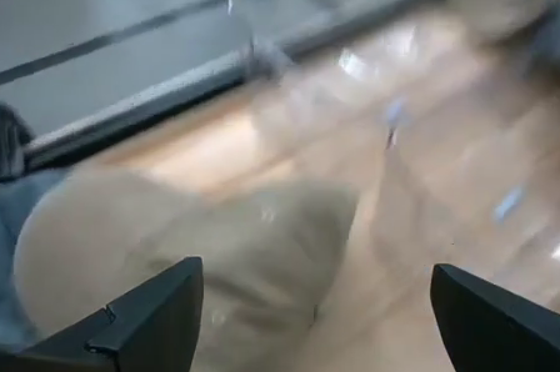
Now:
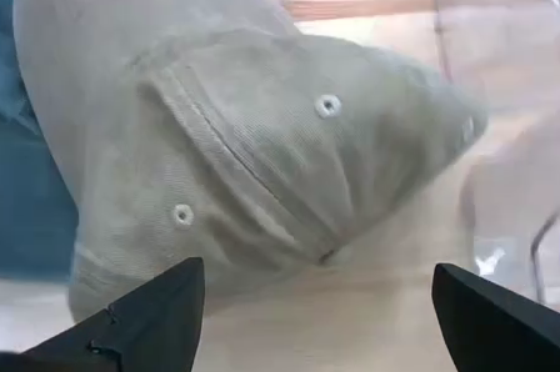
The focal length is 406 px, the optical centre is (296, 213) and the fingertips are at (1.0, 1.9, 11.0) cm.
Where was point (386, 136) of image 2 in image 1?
[310, 218]
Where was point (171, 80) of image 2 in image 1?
[167, 251]
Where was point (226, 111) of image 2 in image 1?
[209, 244]
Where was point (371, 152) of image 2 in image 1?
[308, 230]
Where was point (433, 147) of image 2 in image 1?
[338, 213]
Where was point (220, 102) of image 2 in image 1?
[203, 242]
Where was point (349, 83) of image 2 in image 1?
[273, 201]
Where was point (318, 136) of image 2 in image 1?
[275, 233]
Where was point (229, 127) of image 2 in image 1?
[217, 253]
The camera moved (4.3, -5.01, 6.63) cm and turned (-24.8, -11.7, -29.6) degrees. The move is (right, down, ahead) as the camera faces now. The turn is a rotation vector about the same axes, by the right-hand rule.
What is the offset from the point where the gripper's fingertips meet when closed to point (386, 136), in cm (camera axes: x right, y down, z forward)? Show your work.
Same point in image 1: (310, 218)
Lens distortion: small
Without the rotation = (310, 218) rotated by (24.8, 11.7, 29.6) degrees = (441, 68)
Parallax in y = 68 - 136 = -68 px
Pixels from centre = 68 - 213 = -145 px
Depth = (focal length * move down - pixels from centre * move ahead) / parallax = (406 * (-5.01) - (-145) * 6.63) / (-68) = (-2034.06 - (-961.35)) / (-68) = -1072.71 / (-68) = 15.8 cm
Right of the camera = (x - centre x) * depth / focal length = (386 - 296) * 15.8 / 406 = 3.5 cm
Down from the camera = (y - centre y) * depth / focal length = (136 - 213) * 15.8 / 406 = -3.0 cm
From the fingertips = (right, down, depth) - fingertips = (3.5, -3.0, 15.8) - (1.0, 1.9, 11.0) = (2.5, -4.9, 4.8) cm
Would closing now pinch that exact spot? no
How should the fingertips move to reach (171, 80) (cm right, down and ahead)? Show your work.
Same point in image 1: (167, 251)
Lens distortion: small
Without the rotation = (167, 251) rotated by (24.8, 11.7, 29.6) degrees = (289, 27)
Parallax in x = 289 - 171 = 118 px
Pixels from centre = 289 - 296 = -7 px
Depth = (focal length * move right - pixels from centre * move ahead) / parallax = (406 * 4.3 - (-7) * 6.63) / 118 = (1745.8 - (-46.41)) / 118 = 1792.21 / 118 = 15.2 cm
Right of the camera = (x - centre x) * depth / focal length = (171 - 296) * 15.2 / 406 = -4.7 cm
Down from the camera = (y - centre y) * depth / focal length = (80 - 213) * 15.2 / 406 = -5.0 cm
From the fingertips = (right, down, depth) - fingertips = (-4.7, -5.0, 15.2) - (1.0, 1.9, 11.0) = (-5.7, -6.9, 4.2) cm
Would closing now pinch that exact spot? no
